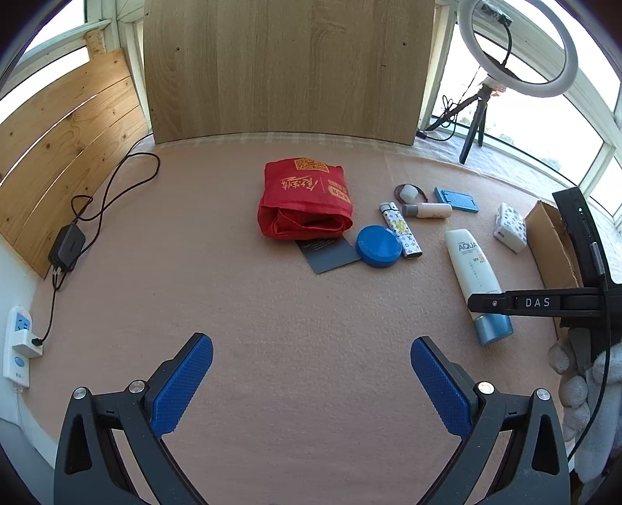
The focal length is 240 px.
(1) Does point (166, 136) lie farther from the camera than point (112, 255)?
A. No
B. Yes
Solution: B
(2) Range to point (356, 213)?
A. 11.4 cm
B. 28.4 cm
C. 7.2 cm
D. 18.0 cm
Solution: B
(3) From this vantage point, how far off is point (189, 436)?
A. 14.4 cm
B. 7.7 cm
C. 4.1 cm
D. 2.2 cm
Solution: A
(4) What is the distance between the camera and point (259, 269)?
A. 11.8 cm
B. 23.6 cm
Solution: B
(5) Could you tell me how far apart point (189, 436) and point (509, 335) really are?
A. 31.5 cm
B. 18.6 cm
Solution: A
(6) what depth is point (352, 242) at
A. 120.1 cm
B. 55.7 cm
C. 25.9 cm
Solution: C
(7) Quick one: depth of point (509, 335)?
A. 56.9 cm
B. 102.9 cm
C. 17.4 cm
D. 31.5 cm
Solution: C
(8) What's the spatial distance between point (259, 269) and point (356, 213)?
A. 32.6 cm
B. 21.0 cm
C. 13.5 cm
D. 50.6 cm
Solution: C
